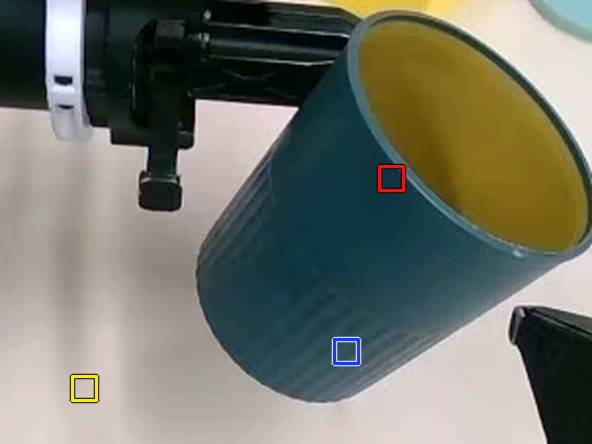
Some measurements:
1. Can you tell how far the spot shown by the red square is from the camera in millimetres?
Roughly 169 mm.
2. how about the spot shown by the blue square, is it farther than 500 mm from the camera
No.
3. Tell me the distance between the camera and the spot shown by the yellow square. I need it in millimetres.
Roughly 304 mm.
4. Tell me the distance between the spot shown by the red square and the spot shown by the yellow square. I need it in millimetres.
Roughly 187 mm.
